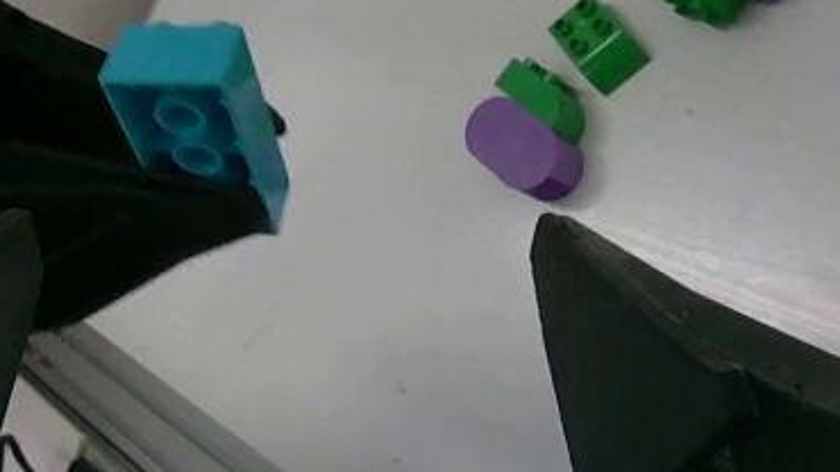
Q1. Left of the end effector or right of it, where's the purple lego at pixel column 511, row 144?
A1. right

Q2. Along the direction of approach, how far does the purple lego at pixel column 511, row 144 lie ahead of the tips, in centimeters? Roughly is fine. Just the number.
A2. 22

